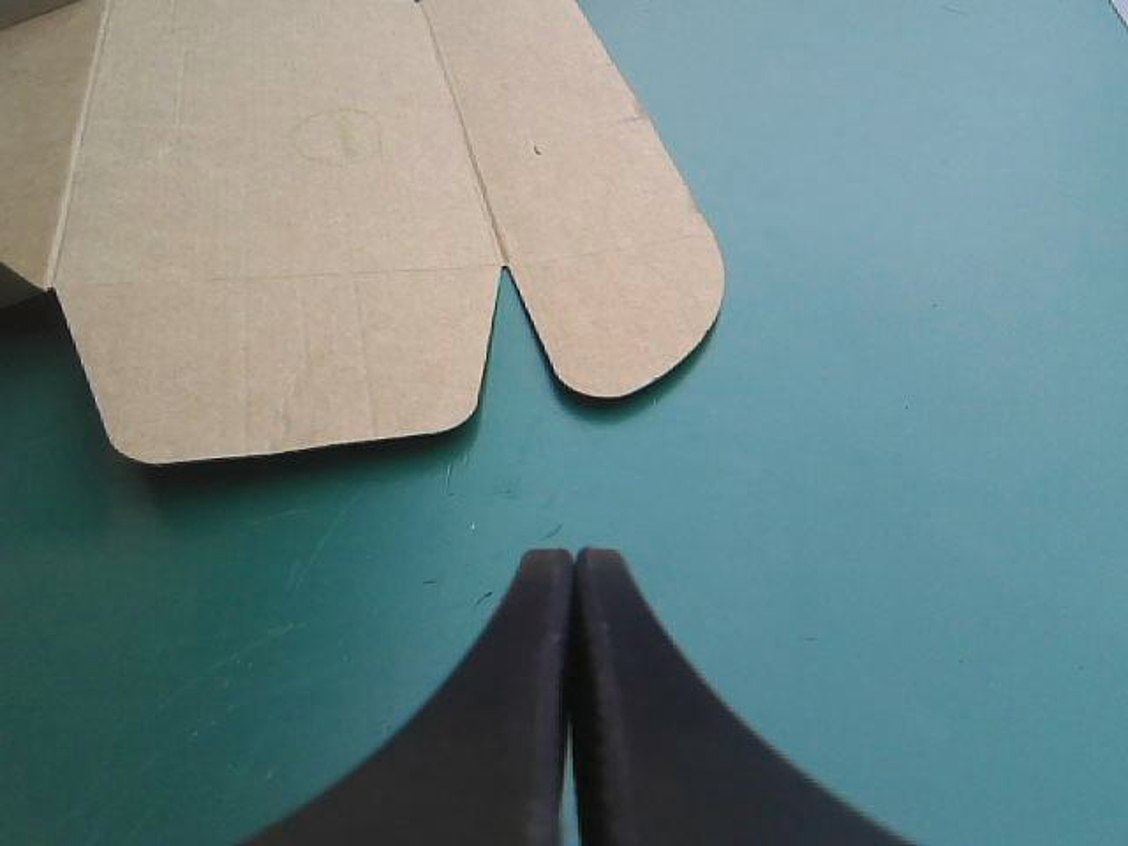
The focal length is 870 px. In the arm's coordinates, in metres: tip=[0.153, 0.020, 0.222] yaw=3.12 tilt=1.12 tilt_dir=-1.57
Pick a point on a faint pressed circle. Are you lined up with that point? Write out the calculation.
Faint pressed circle: at (335, 133)
Going straight down, the gripper lands: below the picture
Gap right in the picture ≈ -0.124 m
Gap up in the picture ≈ 0.342 m
Picture right, in the arm's axes = (cos(yaw), sin(yaw)) = (cos(3.12), sin(3.12)) = (-1.000, 0.022)
Picture up, in the arm's axes = (-sin(yaw), cos(yaw)) = (-0.022, -1.000)
Move = gap right × picture right + gap up × picture up = -0.124 × (-1.000, 0.022) + 0.342 × (-0.022, -1.000) = (0.116, -0.345) m
Target = tip + move = (0.153, 0.020) + (0.116, -0.345) = (0.269, -0.325) m
Length of the move = √(0.116² + (-0.345)²) = 0.364 m
Lined up (within 0.02 m)? 0.364 ≥ 0.02, so no
